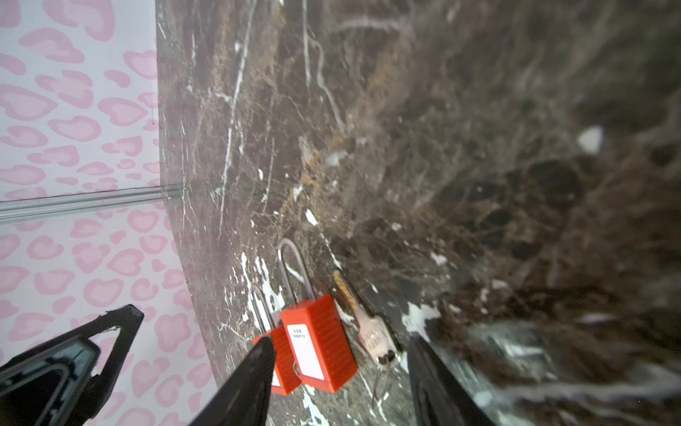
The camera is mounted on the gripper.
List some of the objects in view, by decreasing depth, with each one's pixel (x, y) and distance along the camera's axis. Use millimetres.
1. red safety padlock: [285, 380], 185 mm
2. red safety padlock: [325, 361], 130 mm

